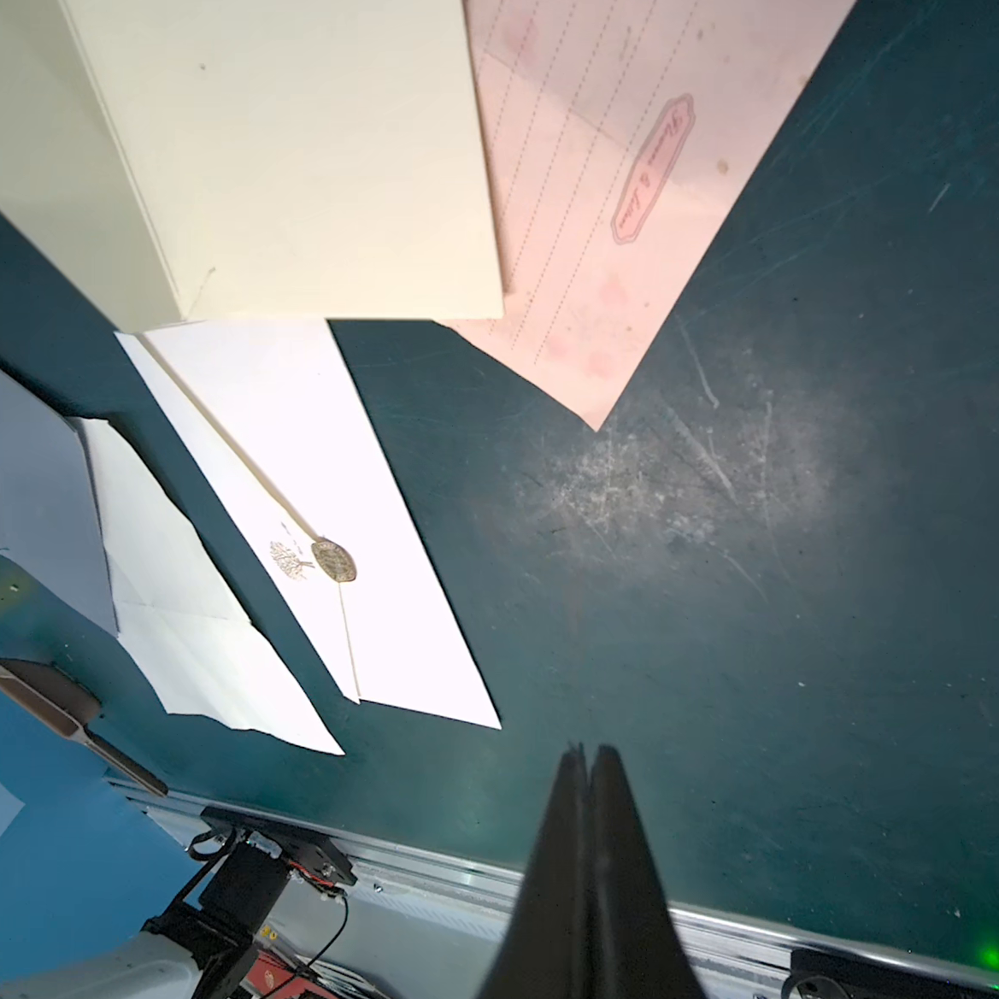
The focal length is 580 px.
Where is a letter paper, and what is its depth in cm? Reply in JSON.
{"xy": [609, 250], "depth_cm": 15.1}
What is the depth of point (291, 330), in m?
0.205
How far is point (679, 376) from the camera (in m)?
0.164
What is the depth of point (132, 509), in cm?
31.8
